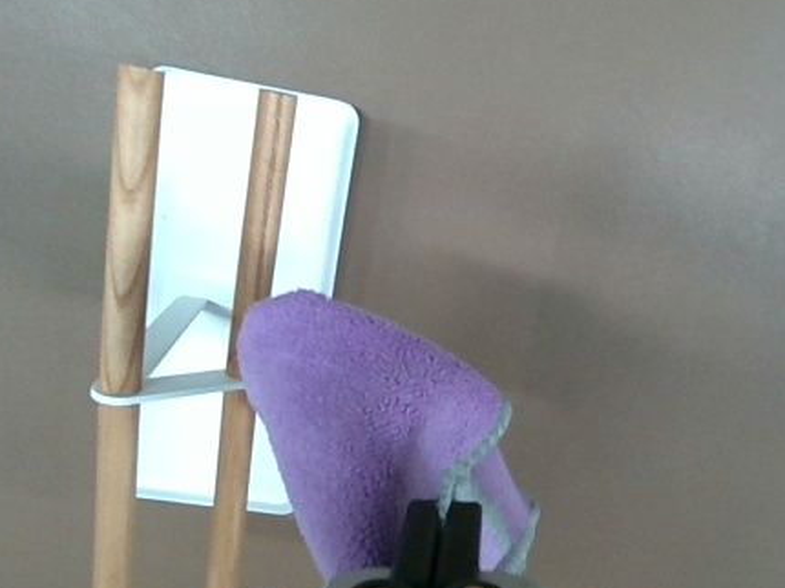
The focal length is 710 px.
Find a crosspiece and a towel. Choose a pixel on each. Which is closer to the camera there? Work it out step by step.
Crosspiece: at (174, 386), depth ≈ 27.7 cm
Towel: at (369, 424), depth ≈ 17.3 cm
Comparison: 17.3 < 27.7
Closer: towel
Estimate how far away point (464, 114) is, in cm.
37.7
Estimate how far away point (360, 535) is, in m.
0.160
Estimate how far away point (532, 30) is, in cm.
37.0
